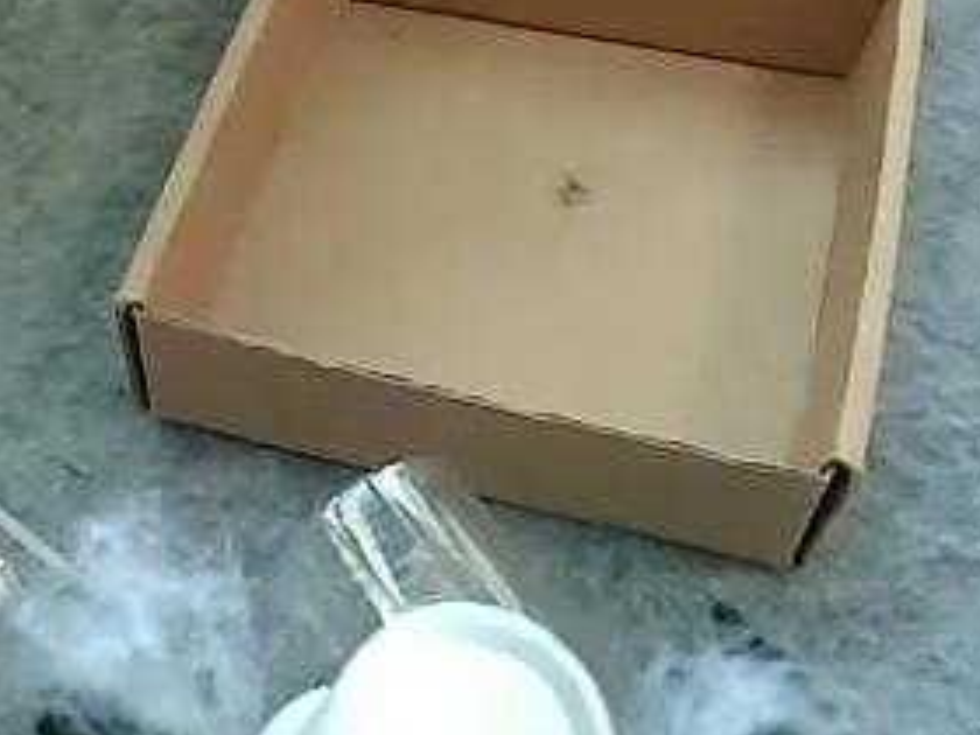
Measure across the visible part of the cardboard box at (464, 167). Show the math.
True span ≈ 15.5 cm
Opposite edges: (204, 105), (898, 271)
Span in pixels = sqrt((898 - 204)^2 + (271 - 105)^2) = 714 px
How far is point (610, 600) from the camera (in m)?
0.334
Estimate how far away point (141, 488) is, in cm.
35.8
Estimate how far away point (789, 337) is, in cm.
36.7
